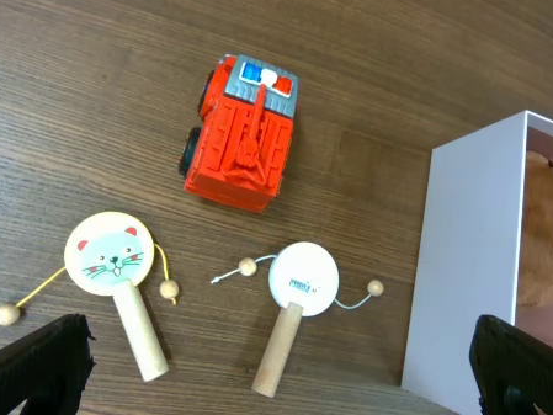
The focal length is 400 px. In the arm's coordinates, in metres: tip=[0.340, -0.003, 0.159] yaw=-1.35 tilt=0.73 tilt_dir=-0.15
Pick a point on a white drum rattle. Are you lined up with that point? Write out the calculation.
White drum rattle: at (304, 273)
Where the gripper would land, going straight down: (198, 299)
Offset right in the picture: about 0.069 m
Offset up in the picture: about 0.017 m
Picture right, in the arm's axes = (cos(yaw), sin(yaw)) = (cos(-1.35), sin(-1.35)) = (0.219, -0.976)
Picture up, in the arm's axes = (-sin(yaw), cos(yaw)) = (0.976, 0.219)
Move = offset right * picture right + offset up * picture up = 0.069 * (0.219, -0.976) + 0.017 * (0.976, 0.219) = (0.032, -0.064) m
New position = tip + move = (0.340, -0.003) + (0.032, -0.064) = (0.372, -0.067) m
Distance to move = sqrt(0.032^2 + (-0.064)^2) = 0.072 m
Lined up (within 0.02 m)? 0.072 >= 0.02, so no
